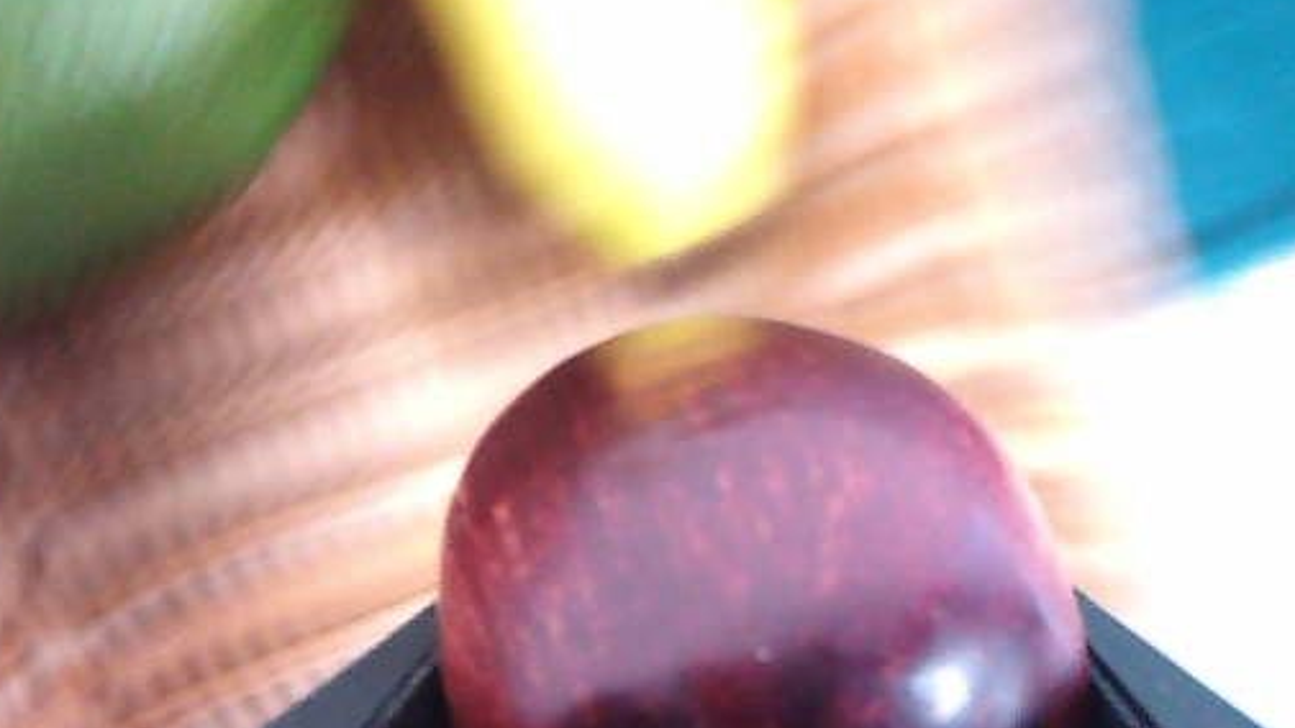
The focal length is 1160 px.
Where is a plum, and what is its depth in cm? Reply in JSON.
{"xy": [760, 639], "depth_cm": 9.4}
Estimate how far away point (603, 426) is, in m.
0.107
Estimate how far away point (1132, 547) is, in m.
0.189
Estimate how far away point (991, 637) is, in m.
0.097
